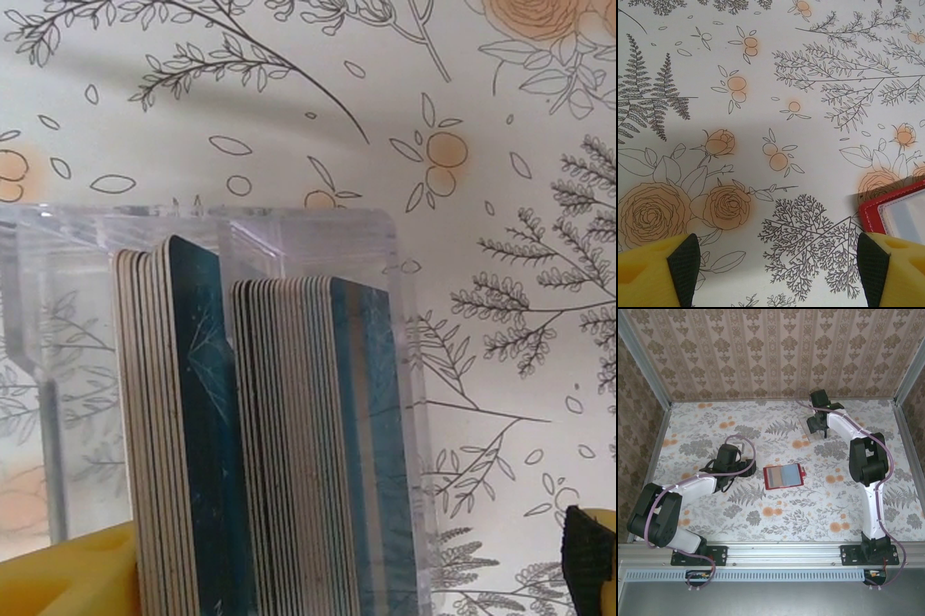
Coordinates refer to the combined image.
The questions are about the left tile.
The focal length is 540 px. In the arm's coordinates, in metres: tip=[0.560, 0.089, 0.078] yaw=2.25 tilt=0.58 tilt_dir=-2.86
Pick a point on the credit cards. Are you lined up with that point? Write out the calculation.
Credit cards: pixel (301, 472)
Going straight down, the gripper lands at: (325, 479)
Gap right in the picture ≈ -0.014 m
Gap up in the picture ≈ 0.014 m
Picture right, in the arm's axes = (cos(yaw), sin(yaw)) = (cos(2.25), sin(2.25)) = (-0.628, 0.778)
Picture up, in the arm's axes = (-sin(yaw), cos(yaw)) = (-0.778, -0.628)
Move = gap right · picture right + gap up · picture up = -0.014 · (-0.628, 0.778) + 0.014 · (-0.778, -0.628) = (-0.002, -0.020) m
Goal = tip + move = (0.560, 0.089) + (-0.002, -0.020) = (0.558, 0.069) m
Distance to move = √((-0.002)² + (-0.020)²) = 0.02010 m
Lined up (within 0.02 m)? 0.02010 ≥ 0.02, so no
